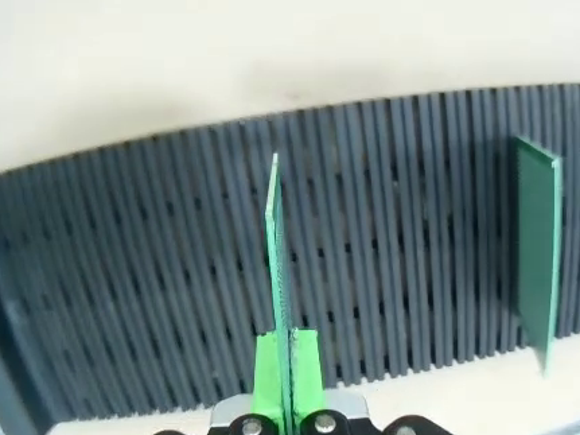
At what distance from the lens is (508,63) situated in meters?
0.271

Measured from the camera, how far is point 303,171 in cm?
26.3

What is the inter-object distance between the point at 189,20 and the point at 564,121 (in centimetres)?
22.9

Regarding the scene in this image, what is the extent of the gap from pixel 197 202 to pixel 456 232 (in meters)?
0.151

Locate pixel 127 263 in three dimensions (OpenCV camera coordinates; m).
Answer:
(-0.095, 0.026, 0.273)

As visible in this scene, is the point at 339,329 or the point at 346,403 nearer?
the point at 346,403

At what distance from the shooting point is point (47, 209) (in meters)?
0.262

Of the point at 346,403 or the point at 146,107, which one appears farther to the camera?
the point at 146,107

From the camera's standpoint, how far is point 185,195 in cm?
26.4

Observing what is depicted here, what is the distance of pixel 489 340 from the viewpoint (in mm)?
300

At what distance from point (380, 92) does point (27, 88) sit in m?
0.213

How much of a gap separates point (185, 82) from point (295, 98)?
6.4 cm

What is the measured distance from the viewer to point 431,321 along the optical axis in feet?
0.969

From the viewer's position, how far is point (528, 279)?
264mm

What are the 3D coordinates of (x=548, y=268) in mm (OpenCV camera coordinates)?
(131, 25, 222)

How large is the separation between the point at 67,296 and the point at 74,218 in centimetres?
5.1

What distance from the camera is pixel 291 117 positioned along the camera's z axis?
255 millimetres

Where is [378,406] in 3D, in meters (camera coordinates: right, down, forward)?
(0.064, 0.137, 0.333)

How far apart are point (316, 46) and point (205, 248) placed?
0.429ft

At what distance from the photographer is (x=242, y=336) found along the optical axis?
0.949 feet

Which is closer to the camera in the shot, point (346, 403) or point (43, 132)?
point (346, 403)
